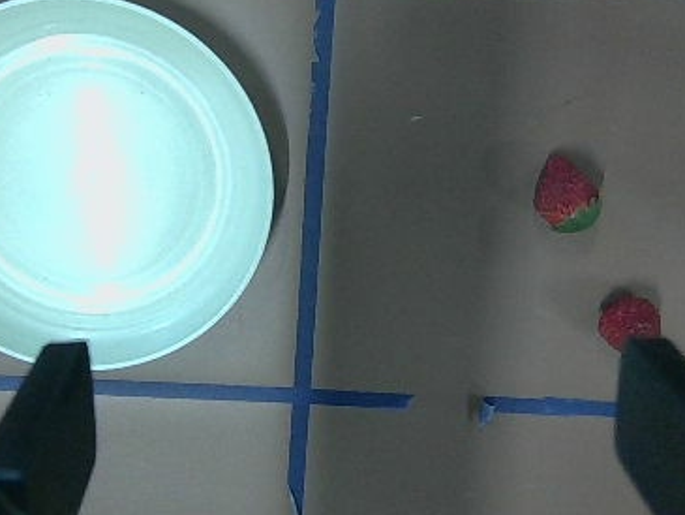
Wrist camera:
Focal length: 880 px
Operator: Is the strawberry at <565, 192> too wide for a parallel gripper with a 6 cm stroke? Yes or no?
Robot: no
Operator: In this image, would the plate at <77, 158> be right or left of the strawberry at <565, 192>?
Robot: left
